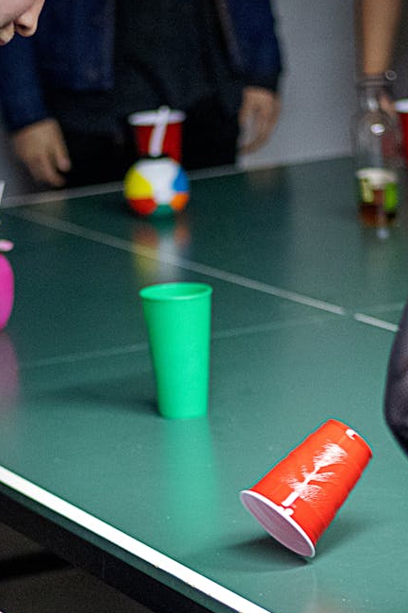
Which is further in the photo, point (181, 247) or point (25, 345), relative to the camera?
point (181, 247)

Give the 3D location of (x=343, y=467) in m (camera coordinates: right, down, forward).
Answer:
(0.14, 0.16, 1.49)

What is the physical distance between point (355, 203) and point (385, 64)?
3.74ft

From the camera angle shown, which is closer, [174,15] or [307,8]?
[174,15]

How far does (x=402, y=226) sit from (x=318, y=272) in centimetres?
34

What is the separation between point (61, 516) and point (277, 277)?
3.37ft

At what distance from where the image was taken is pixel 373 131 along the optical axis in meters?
2.96

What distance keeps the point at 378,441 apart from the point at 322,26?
3851mm

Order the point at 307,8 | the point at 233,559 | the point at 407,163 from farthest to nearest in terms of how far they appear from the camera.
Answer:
the point at 307,8 > the point at 407,163 > the point at 233,559

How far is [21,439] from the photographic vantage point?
1.86 meters

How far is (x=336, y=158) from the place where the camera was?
3630 mm

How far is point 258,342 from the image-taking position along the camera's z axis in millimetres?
2194

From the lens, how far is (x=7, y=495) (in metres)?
1.72

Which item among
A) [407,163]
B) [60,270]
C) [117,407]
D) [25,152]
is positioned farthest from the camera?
[25,152]

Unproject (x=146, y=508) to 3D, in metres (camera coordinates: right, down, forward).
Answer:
(-0.06, 0.21, 1.61)

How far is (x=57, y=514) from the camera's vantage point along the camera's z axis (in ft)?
5.31

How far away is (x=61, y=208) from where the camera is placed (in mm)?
3306

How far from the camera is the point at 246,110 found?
4319 mm

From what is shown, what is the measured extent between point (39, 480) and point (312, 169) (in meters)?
1.95

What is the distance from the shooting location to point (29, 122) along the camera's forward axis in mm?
4032

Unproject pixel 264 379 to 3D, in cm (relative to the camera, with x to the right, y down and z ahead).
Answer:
(8, 10, 202)

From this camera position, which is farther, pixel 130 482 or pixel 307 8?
pixel 307 8

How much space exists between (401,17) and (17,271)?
3049 mm
